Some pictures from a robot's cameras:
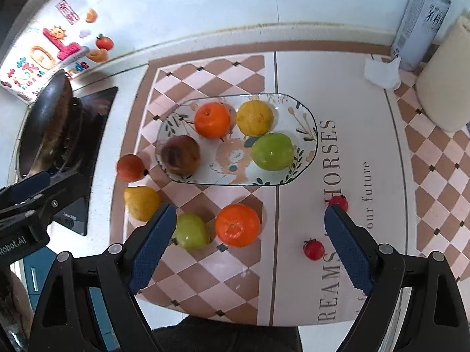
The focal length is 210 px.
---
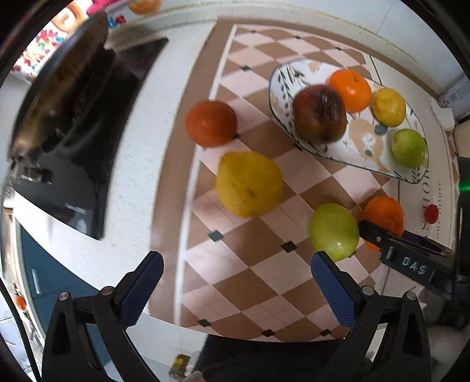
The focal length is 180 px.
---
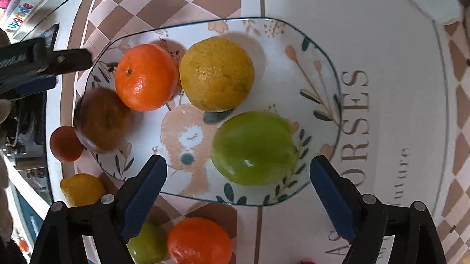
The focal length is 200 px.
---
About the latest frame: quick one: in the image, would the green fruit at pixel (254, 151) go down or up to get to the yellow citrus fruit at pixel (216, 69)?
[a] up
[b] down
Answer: a
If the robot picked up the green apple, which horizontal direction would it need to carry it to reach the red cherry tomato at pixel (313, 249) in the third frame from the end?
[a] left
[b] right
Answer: b
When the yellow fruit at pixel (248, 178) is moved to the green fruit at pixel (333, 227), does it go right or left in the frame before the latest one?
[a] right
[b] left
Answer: a
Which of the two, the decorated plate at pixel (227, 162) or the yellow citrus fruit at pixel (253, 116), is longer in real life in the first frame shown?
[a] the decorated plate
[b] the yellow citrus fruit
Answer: a
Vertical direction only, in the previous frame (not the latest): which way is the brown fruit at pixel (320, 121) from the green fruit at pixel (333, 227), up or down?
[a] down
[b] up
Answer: b
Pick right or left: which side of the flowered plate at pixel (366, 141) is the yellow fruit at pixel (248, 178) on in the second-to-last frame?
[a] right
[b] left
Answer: b
